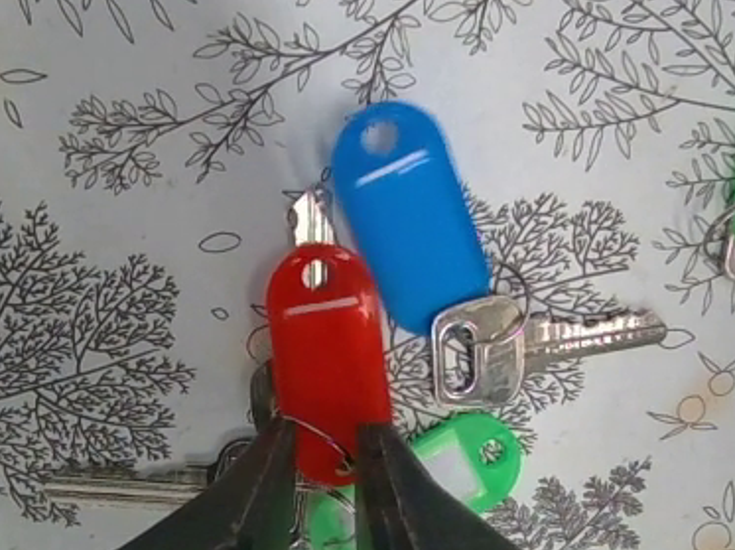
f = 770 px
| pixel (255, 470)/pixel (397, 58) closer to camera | pixel (255, 470) |
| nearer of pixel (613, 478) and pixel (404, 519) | pixel (404, 519) |
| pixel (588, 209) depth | 16 cm |
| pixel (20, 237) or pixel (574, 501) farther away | pixel (574, 501) |
